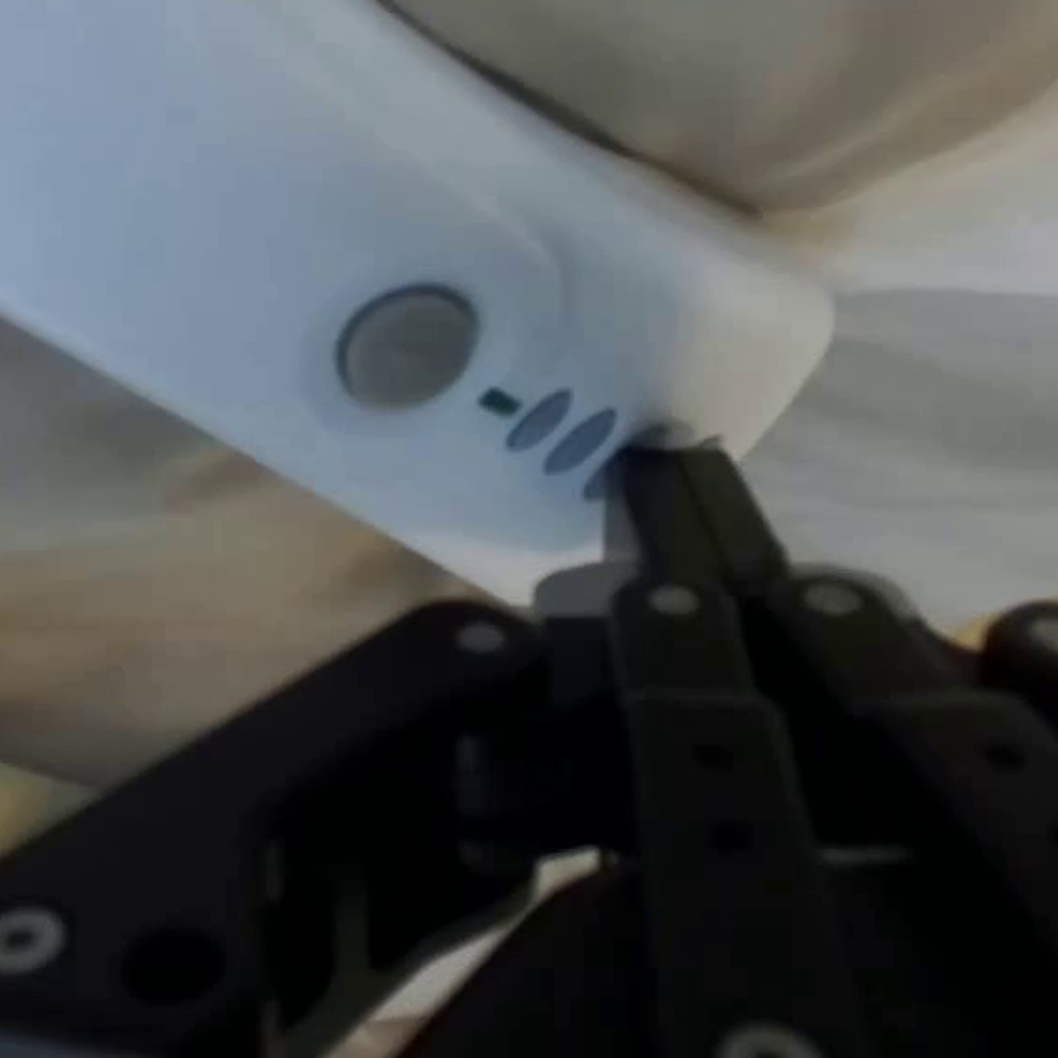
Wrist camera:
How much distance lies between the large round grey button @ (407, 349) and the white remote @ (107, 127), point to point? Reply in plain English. The straight-line distance between the large round grey button @ (407, 349) and the white remote @ (107, 127) is 3.6 cm.
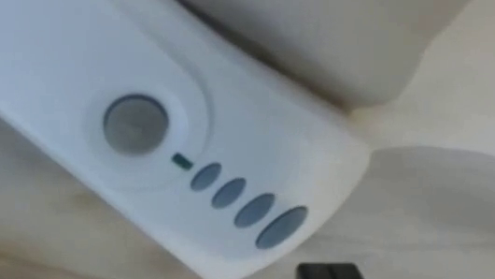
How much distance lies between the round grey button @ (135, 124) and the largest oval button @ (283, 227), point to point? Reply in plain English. The straight-line distance between the round grey button @ (135, 124) and the largest oval button @ (283, 227) is 5.2 cm.
